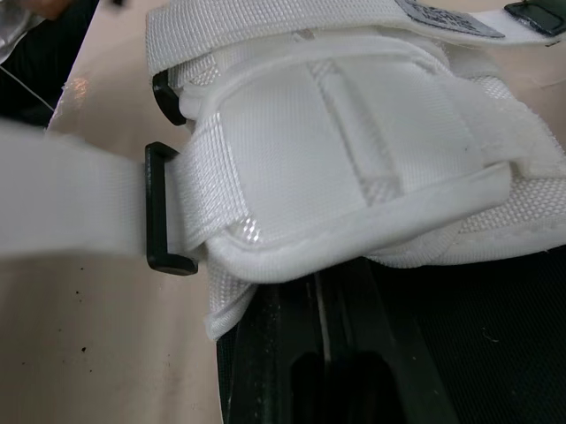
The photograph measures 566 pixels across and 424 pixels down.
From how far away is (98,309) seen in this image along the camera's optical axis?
140 millimetres

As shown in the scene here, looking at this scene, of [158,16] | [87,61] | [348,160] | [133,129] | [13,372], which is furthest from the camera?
[87,61]

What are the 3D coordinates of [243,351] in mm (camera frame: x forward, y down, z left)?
(57, 23, 7)

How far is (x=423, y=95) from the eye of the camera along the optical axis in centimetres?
6.8

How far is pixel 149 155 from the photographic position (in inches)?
2.88

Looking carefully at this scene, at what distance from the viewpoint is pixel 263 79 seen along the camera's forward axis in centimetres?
7.0

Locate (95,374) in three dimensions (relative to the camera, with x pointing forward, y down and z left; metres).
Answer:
(0.124, 0.059, 0.070)

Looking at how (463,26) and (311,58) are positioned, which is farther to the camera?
(463,26)

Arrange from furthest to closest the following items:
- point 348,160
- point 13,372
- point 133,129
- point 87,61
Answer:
point 87,61 → point 133,129 → point 13,372 → point 348,160

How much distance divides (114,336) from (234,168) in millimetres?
105

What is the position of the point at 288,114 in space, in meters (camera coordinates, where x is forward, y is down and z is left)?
(0.064, -0.018, 0.000)

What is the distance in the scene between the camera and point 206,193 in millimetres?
63

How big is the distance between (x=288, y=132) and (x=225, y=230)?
0.068 feet

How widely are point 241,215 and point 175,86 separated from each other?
0.043 meters

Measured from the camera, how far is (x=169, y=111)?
0.088 m

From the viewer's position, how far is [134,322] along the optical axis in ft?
0.430

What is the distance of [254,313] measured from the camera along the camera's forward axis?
6.1cm

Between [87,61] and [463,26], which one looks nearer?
[463,26]

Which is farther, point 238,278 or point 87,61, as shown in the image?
point 87,61

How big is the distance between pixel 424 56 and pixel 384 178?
35mm

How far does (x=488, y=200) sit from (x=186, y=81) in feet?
0.223

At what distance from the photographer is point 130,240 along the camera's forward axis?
0.066 metres

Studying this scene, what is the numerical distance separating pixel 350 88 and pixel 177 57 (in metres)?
0.041
